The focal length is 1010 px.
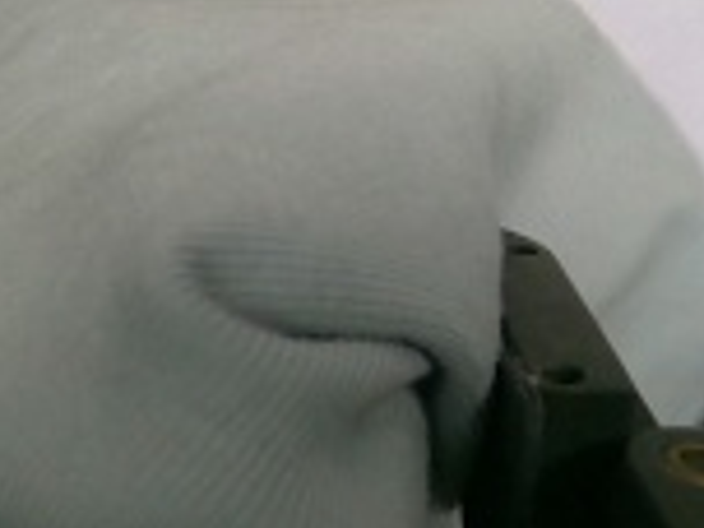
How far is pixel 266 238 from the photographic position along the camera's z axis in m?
0.070

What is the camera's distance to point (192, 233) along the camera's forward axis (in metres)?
0.068

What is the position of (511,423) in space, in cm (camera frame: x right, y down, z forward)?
(1.3, 1.3, 8.5)

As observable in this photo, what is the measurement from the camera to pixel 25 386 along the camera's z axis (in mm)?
70

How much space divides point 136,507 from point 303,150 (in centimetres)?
2.8

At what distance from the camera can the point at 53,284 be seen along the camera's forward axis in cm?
7.1

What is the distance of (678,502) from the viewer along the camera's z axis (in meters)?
0.071

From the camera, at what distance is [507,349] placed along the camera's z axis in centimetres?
8.9

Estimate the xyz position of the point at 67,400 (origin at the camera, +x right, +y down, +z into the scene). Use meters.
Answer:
(-0.020, 0.010, 0.069)

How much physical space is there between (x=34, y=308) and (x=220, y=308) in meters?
0.014

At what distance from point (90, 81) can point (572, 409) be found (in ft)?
0.157

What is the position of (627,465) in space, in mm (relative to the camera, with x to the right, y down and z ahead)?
(20, 15, 76)

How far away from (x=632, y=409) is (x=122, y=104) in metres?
0.048

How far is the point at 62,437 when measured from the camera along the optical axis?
69mm

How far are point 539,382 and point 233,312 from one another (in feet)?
0.086

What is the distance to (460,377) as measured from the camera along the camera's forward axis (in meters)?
0.083

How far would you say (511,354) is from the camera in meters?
0.088
